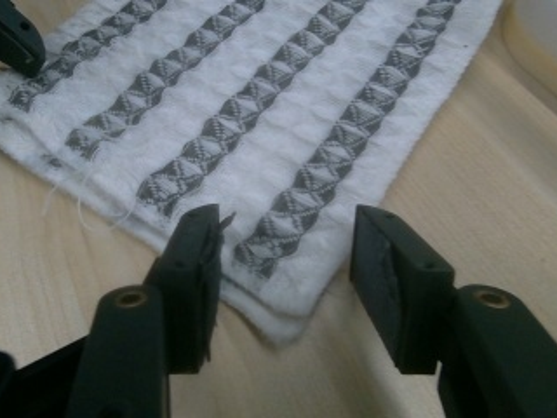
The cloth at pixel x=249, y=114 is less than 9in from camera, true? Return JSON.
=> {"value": true}
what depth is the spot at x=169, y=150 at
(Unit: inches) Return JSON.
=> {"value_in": 5.0}
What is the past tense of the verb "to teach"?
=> It is "taught".
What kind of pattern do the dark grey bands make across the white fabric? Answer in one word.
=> Stripes
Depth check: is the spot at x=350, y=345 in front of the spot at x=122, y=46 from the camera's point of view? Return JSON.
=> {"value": true}
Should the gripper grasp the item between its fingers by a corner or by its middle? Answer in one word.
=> Corner
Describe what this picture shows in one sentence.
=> A white cloth with dark grey patterned stripes lies on a light wooden surface, with a black gripper's two fingers on either side of its nearest corner.
